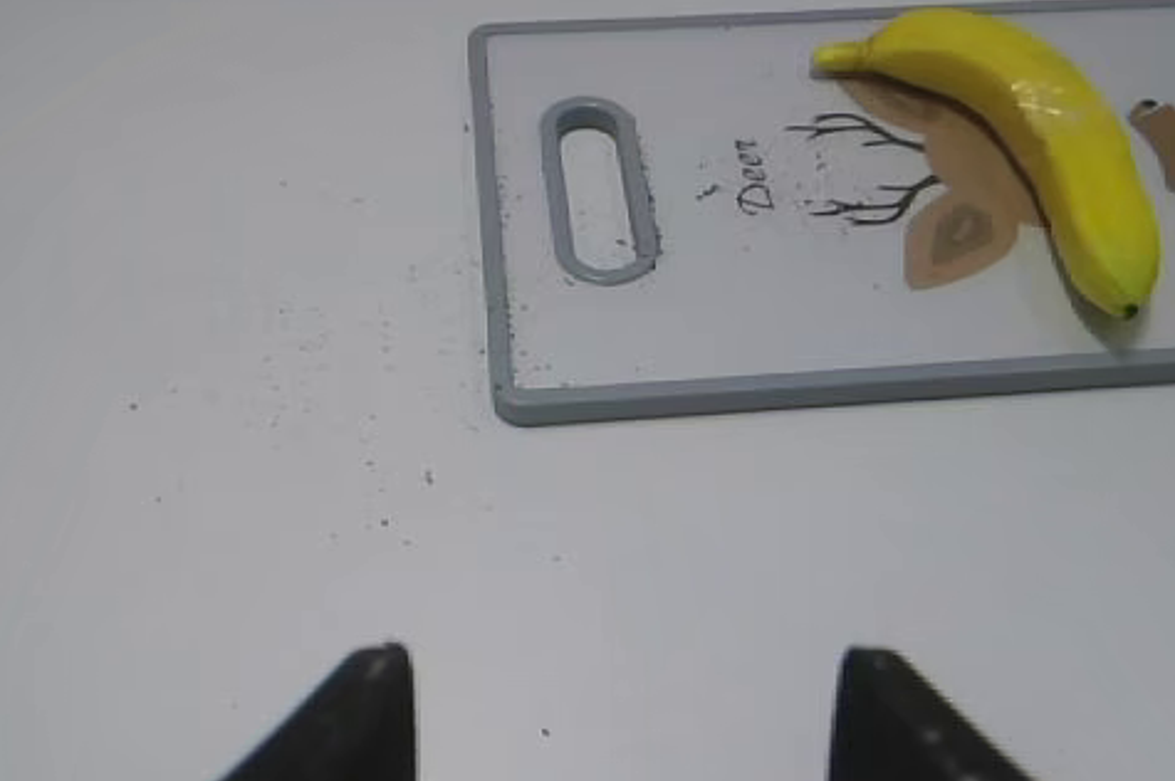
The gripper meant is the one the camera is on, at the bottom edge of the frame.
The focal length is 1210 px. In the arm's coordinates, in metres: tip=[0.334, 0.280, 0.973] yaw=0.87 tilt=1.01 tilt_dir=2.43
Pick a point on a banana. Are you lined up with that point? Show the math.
Banana: at (983, 63)
Spot straight below the gripper: below the picture
Gap right in the picture ≈ 0.149 m
Gap up in the picture ≈ 0.363 m
Picture right, in the arm's axes = (cos(yaw), sin(yaw)) = (cos(0.87), sin(0.87)) = (0.645, 0.764)
Picture up, in the arm's axes = (-sin(yaw), cos(yaw)) = (-0.764, 0.645)
Move = gap right × picture right + gap up × picture up = 0.149 × (0.645, 0.764) + 0.363 × (-0.764, 0.645) = (-0.181, 0.348) m
New position = tip + move = (0.334, 0.280) + (-0.181, 0.348) = (0.153, 0.628) m
Distance to move = √((-0.181)² + 0.348²) = 0.392 m
Lined up (within 0.02 m)? 0.392 ≥ 0.02, so no
